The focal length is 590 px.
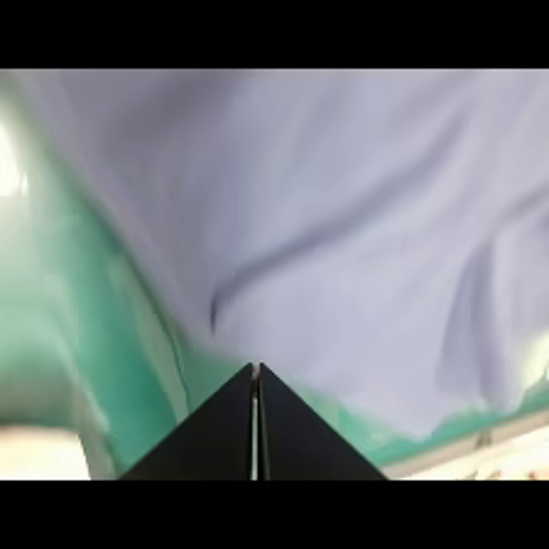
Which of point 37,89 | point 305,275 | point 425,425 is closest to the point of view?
point 37,89

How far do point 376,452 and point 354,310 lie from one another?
0.469 ft

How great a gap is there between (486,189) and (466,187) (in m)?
0.013

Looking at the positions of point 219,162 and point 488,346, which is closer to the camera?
point 219,162

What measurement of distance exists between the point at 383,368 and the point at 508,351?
0.318ft

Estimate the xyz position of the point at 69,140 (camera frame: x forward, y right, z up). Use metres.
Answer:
(0.230, -0.073, 0.056)

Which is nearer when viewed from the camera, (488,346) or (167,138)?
(167,138)

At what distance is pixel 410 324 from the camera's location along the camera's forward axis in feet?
1.163

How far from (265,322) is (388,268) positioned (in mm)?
73

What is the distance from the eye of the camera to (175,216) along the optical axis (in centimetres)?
26.3

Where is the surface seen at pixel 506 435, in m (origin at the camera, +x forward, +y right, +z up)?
(0.466, 0.198, -0.120)

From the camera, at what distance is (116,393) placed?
31.4 cm

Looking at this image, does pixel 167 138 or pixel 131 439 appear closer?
pixel 167 138

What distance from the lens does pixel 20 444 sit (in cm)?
31.2

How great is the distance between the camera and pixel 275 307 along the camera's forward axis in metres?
0.315

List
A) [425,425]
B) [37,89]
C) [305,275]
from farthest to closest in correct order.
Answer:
[425,425], [305,275], [37,89]

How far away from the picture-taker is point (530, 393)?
17.38 inches

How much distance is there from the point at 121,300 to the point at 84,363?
41mm

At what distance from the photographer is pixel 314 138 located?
0.859 ft

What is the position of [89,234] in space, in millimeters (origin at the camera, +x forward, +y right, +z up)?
(255, -72, 22)

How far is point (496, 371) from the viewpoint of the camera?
1.346 feet

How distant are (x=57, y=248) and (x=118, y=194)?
3.6cm

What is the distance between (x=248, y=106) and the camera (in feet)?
0.800
